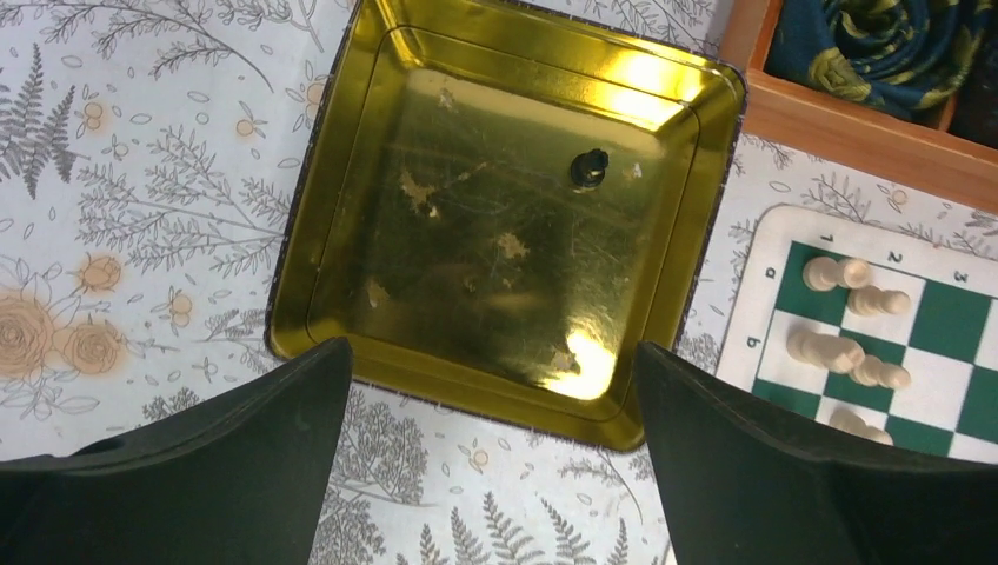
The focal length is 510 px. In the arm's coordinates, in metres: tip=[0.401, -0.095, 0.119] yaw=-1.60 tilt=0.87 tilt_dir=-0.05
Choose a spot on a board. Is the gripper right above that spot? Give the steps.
Board: at (937, 414)
Spot straight below the gripper: (491, 323)
Error right in the image ≈ 0.237 m
Error up in the image ≈ -0.049 m
Image right, in the arm's axes = (cos(yaw), sin(yaw)) = (cos(-1.60), sin(-1.60)) = (-0.029, -1.000)
Image up, in the arm's axes = (-sin(yaw), cos(yaw)) = (1.000, -0.029)
Move = error right × image right + error up × image up = 0.237 × (-0.029, -1.000) + (-0.049) × (1.000, -0.029) = (-0.056, -0.236) m
Target = tip + move = (0.401, -0.095) + (-0.056, -0.236) = (0.345, -0.331) m
Length of the move = √((-0.056)² + (-0.236)²) = 0.243 m
Lined up (within 0.02 m)? 0.243 ≥ 0.02, so no
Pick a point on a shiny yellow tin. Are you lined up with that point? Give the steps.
Shiny yellow tin: at (493, 273)
Spot straight below the gripper: (491, 323)
Error right in the image ≈ 0.001 m
Error up in the image ≈ 0.025 m
Image right, in the arm's axes = (cos(yaw), sin(yaw)) = (cos(-1.60), sin(-1.60)) = (-0.029, -1.000)
Image up, in the arm's axes = (-sin(yaw), cos(yaw)) = (1.000, -0.029)
Move = error right × image right + error up × image up = 0.001 × (-0.029, -1.000) + 0.025 × (1.000, -0.029) = (0.025, -0.002) m
Target = tip + move = (0.401, -0.095) + (0.025, -0.002) = (0.426, -0.097) m
Length of the move = √(0.025² + (-0.002)²) = 0.025 m
Lined up (within 0.02 m)? 0.025 ≥ 0.02, so no
